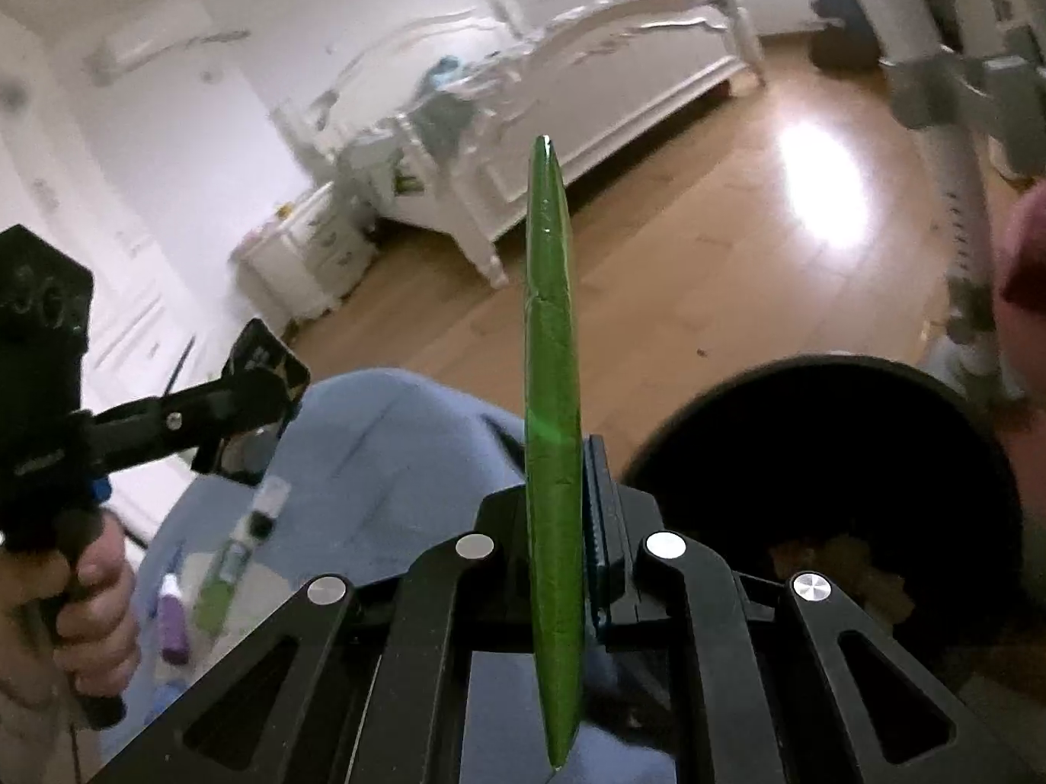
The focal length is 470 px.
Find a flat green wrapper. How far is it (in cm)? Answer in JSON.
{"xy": [551, 369], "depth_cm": 10.0}
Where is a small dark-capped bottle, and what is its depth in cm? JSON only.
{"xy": [263, 509], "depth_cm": 31.2}
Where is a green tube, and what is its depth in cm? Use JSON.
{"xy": [225, 571], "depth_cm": 28.9}
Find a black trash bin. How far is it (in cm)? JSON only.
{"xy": [821, 443], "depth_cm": 34.7}
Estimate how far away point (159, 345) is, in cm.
123.1
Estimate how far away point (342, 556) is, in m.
0.25
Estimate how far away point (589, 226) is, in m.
1.71
